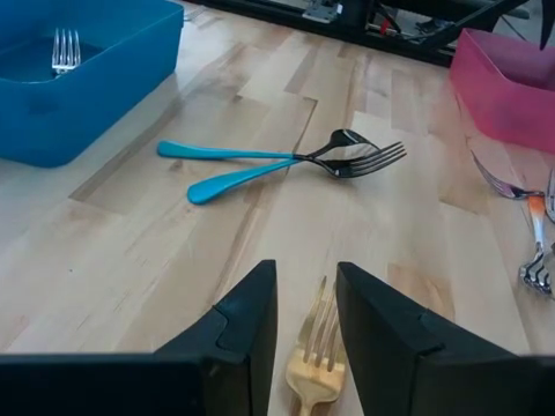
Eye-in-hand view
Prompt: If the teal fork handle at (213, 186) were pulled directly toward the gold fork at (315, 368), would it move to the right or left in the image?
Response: right

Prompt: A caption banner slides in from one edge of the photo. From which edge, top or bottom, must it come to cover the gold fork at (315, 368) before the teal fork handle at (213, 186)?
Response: bottom

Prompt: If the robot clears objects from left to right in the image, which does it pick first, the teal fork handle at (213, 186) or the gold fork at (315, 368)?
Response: the teal fork handle

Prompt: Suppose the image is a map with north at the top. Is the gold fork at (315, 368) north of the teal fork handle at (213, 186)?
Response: no

